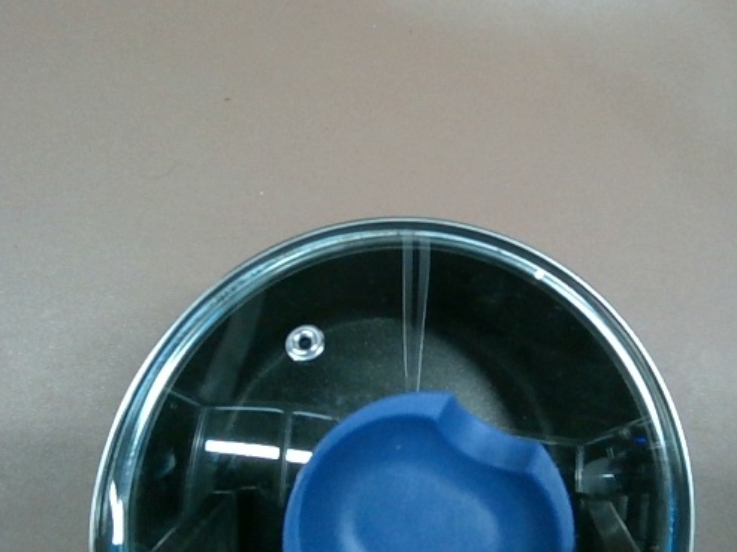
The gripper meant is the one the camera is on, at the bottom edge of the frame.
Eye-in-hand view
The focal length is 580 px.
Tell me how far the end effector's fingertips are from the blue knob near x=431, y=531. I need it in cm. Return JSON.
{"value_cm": 4.3}
